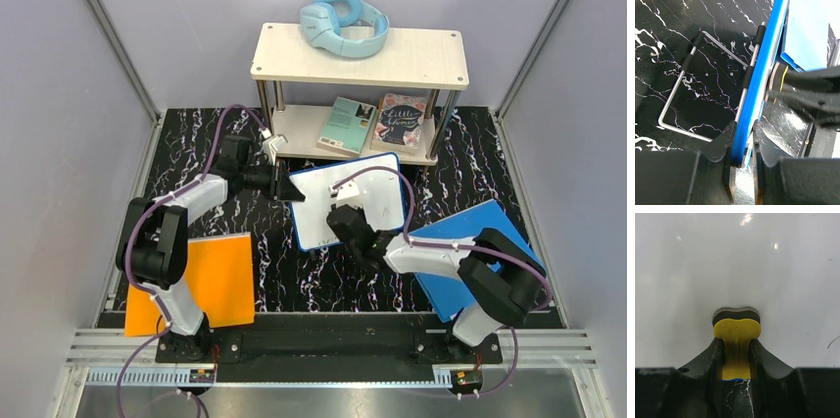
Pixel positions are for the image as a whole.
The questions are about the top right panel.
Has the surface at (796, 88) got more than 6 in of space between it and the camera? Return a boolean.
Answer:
true
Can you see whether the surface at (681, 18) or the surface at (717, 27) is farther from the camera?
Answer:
surface at (717, 27)
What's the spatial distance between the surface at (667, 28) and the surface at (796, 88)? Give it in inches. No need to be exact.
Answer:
8
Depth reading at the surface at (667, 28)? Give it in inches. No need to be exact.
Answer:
9
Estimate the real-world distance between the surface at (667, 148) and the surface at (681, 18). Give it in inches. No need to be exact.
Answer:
7
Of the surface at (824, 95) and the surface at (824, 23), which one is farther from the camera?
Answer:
surface at (824, 23)
